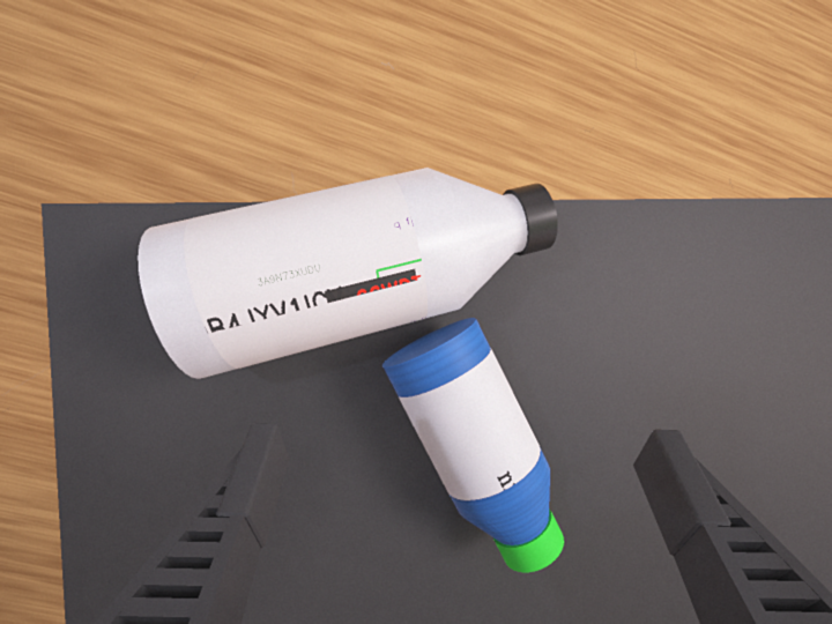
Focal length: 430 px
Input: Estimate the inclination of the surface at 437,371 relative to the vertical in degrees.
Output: 77°
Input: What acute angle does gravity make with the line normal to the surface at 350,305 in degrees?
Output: 35°
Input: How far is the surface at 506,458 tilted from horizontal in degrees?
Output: 10°
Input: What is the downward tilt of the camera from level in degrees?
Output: 81°
